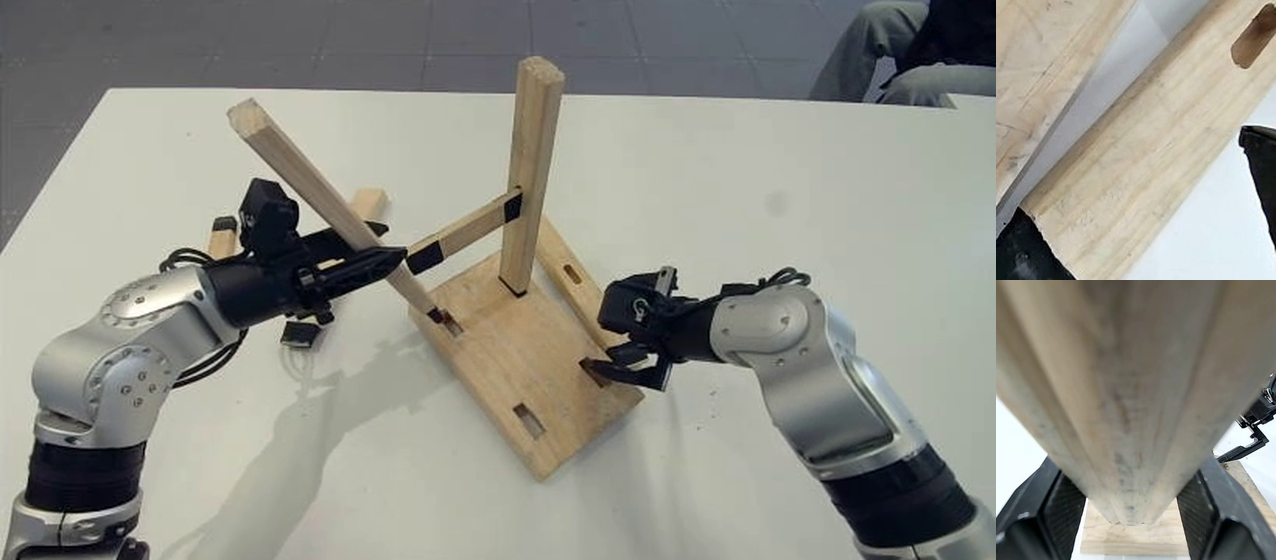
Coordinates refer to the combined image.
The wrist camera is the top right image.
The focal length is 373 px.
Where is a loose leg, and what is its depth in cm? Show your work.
Position in the image: (1216, 93)
Opposite edges: (1144, 73), (1230, 139)
Span in the image = √((1230 − 1144)² + (139 − 73)²) = 108 px
Physical span ≈ 3.8 cm
Distance = focal length × physical span / span in the image = 373 × 3.8 / 108 = 13.1 cm
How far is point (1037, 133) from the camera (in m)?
0.106
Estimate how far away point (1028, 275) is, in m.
0.104
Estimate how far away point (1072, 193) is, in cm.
10.7
